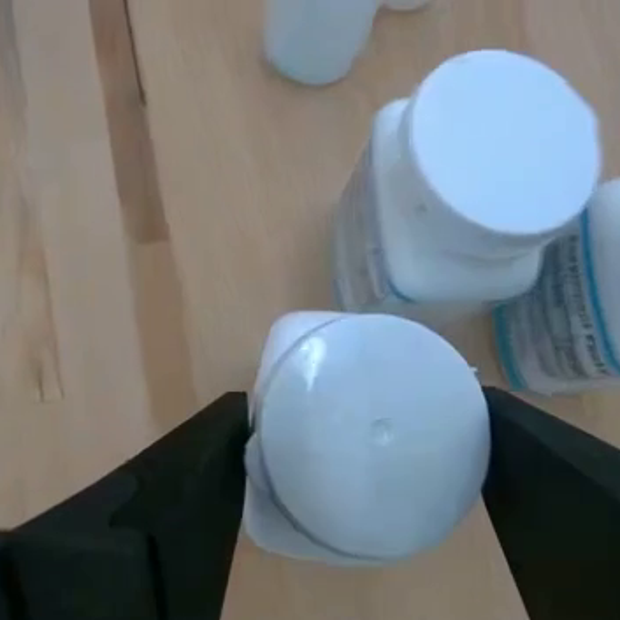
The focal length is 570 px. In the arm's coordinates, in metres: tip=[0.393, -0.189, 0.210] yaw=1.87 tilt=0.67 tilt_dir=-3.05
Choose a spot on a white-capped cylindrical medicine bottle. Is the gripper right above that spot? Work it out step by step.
White-capped cylindrical medicine bottle: at (369, 429)
Spot straight below the gripper: (363, 417)
Error right in the image ≈ -0.003 m
Error up in the image ≈ -0.004 m
Image right, in the arm's axes = (cos(yaw), sin(yaw)) = (cos(1.87), sin(1.87)) = (-0.295, 0.956)
Image up, in the arm's axes = (-sin(yaw), cos(yaw)) = (-0.956, -0.295)
Move = error right · image right + error up · image up = -0.003 · (-0.295, 0.956) + (-0.004) · (-0.956, -0.295) = (0.005, -0.002) m
Goal = tip + move = (0.393, -0.189) + (0.005, -0.002) = (0.398, -0.191) m
Length of the move = √(0.005² + (-0.002)²) = 0.005 m
Lined up (within 0.02 m)? 0.005 < 0.02, so yes
